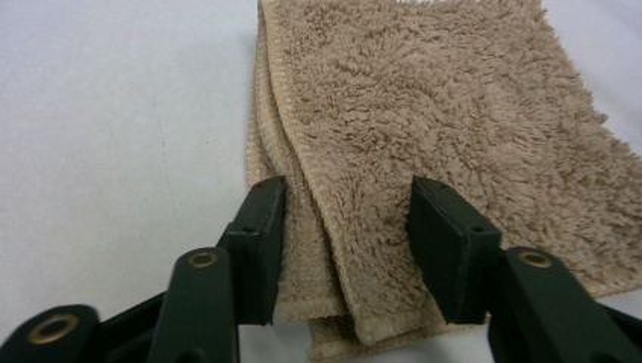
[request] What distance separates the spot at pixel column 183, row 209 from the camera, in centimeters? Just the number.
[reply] 11.2
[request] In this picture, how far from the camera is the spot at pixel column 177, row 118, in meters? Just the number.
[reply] 0.128
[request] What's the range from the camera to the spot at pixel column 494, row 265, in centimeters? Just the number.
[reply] 6.7
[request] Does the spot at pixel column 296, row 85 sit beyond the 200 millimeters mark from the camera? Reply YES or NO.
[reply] NO.
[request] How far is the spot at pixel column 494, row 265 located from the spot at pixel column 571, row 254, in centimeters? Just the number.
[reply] 4.2
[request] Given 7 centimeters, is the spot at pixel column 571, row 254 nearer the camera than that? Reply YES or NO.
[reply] NO.
